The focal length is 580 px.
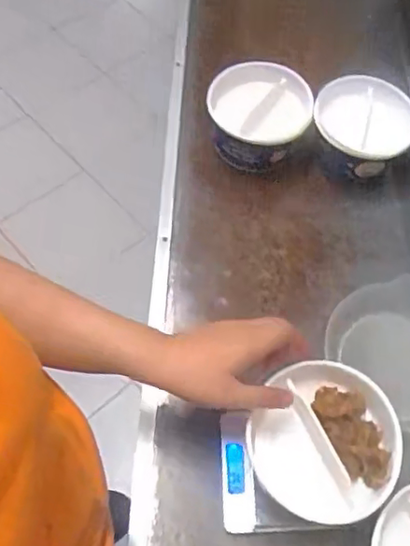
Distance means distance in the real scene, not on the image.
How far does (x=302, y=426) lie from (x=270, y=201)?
0.308 meters

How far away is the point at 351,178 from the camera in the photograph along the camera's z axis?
27.69 inches

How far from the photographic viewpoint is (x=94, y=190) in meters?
1.919

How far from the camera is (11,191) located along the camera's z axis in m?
2.004

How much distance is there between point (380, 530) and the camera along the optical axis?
0.492 m

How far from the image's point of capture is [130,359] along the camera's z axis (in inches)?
18.55

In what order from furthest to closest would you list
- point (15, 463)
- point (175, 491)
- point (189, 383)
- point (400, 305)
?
point (400, 305) → point (175, 491) → point (189, 383) → point (15, 463)

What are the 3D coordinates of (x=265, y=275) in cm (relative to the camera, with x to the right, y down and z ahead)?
(7.1, 0.3, 67.1)

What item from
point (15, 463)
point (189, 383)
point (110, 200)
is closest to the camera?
point (15, 463)

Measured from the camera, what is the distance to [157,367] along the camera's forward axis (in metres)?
0.467

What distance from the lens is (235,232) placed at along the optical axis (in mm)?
701

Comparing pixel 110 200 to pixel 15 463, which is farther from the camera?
pixel 110 200

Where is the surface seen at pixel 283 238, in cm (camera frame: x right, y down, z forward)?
(9.5, -4.2, 69.1)

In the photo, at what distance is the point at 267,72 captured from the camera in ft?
2.347

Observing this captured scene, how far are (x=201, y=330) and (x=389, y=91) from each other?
1.403 feet

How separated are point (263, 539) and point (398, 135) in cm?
46.7

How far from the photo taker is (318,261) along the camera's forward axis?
0.678 m

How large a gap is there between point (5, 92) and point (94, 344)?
187.2 centimetres

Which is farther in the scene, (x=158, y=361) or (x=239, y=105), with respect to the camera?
(x=239, y=105)

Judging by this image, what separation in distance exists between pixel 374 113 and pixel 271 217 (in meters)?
0.184

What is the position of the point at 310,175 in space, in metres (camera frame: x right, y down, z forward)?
(0.133, -0.122, 0.713)

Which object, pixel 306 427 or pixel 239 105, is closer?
pixel 306 427

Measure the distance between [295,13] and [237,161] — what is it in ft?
2.846
